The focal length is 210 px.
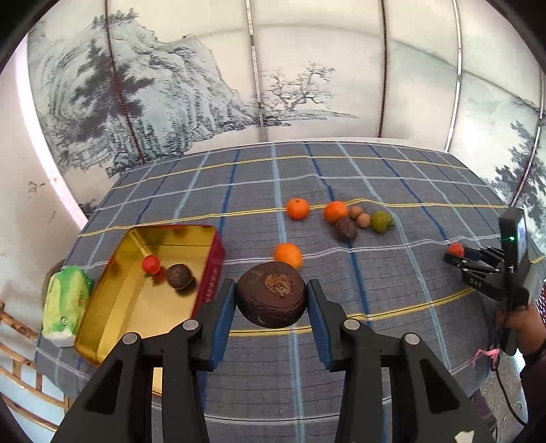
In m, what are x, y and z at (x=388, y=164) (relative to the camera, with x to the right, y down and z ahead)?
(0.326, -0.188, 0.501)

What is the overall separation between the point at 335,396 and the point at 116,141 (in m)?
0.977

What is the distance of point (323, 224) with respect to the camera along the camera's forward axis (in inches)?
13.82

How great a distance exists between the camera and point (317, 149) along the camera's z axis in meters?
0.575

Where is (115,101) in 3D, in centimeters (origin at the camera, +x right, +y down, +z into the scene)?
(-57.7, -48.2, 49.8)

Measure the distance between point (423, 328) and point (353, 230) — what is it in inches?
7.12

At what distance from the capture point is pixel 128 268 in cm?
30.4

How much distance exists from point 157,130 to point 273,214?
618mm

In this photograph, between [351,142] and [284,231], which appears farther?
[351,142]

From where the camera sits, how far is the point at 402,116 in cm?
68.1

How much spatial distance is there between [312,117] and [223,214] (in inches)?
22.31

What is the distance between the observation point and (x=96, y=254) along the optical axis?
33.8 cm

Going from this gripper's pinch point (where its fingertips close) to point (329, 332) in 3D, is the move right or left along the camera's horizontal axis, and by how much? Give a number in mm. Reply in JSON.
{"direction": "right", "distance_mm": 22}

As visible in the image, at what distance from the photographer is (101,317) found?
0.222 meters

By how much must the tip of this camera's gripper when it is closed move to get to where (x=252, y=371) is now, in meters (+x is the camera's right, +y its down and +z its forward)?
(-0.021, 0.120, 0.064)

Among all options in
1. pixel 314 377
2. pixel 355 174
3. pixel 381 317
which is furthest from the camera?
pixel 355 174

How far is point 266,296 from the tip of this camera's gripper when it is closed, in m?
0.031

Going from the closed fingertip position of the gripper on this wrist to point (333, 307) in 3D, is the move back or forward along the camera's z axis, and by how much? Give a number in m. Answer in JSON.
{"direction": "back", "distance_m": 0.044}

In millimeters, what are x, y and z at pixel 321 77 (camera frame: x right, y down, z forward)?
(180, -556, 596)

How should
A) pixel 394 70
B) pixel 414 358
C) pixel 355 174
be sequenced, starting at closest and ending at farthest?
pixel 414 358 → pixel 355 174 → pixel 394 70

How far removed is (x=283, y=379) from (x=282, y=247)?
0.547ft

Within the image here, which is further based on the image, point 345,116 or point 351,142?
point 345,116

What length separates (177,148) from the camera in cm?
71.7

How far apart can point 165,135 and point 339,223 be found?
712 mm

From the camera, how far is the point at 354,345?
0.063 meters

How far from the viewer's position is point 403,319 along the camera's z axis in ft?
0.707

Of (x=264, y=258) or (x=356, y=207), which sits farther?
(x=356, y=207)
